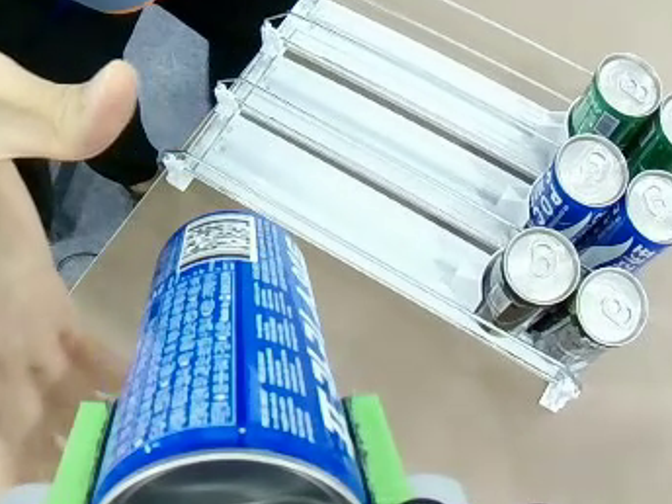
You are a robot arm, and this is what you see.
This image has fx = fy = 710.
<question>In this image, is the white dispenser at [358, 159] over 30 centimeters away from the camera?
Options: No | Yes</question>
<answer>Yes</answer>
<question>I'd like to know which is nearer the camera: the spot at [49, 139] or the spot at [489, 475].
Options: the spot at [489, 475] | the spot at [49, 139]</question>
<answer>the spot at [49, 139]</answer>
<question>Tell me the distance between the spot at [163, 407] and the white dispenser at [358, 159].
Options: 49.8 centimeters | 90.3 centimeters</question>
<answer>49.8 centimeters</answer>
<question>Roughly how far is the spot at [49, 139] from the spot at [424, 81] in the actual scene?
Options: 46.3 centimeters | 27.3 centimeters</question>
<answer>46.3 centimeters</answer>
<question>Estimate the distance from the camera to the spot at [520, 389].
Options: 54.8 centimeters | 109.8 centimeters</question>
<answer>54.8 centimeters</answer>
<question>how far away is the spot at [163, 407] from the camera in this shot
Options: 5.5 centimeters | 11.4 centimeters | 23.5 centimeters | 48.7 centimeters</question>
<answer>11.4 centimeters</answer>
<question>is the spot at [540, 352] closer than 100 centimeters to the camera
Options: No | Yes</question>
<answer>Yes</answer>
